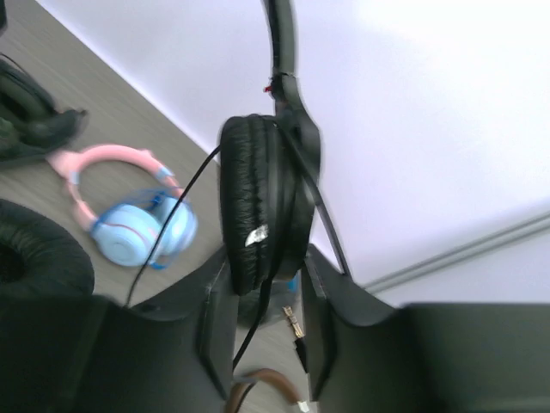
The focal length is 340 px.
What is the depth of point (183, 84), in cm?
66.5
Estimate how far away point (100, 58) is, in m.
0.645
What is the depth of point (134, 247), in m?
0.445
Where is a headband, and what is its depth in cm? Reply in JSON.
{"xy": [67, 163], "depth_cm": 47.5}
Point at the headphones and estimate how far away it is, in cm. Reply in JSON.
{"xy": [125, 231], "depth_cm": 43.9}
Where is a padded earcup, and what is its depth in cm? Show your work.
Position in the image: (243, 154)
Edges: (240, 294), (246, 117)
Size in the image = √((246 − 240)² + (294 − 117)²) = 177 px
Actual size ≈ 5.9 cm
Distance = focal length × actual size ÷ size in the image = 340 × 5.9 ÷ 177 = 11.3 cm
